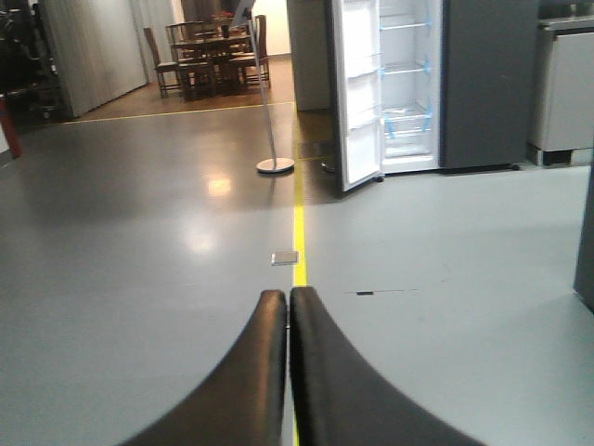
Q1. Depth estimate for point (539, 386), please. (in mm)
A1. About 1241 mm.

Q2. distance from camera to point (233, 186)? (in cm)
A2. I'd say 298.7 cm.

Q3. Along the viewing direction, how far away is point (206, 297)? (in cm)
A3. I'd say 180.3 cm.

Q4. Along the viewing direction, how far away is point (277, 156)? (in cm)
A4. About 352.6 cm.

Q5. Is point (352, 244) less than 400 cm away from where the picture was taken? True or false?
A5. true

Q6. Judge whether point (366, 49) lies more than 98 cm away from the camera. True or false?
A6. true

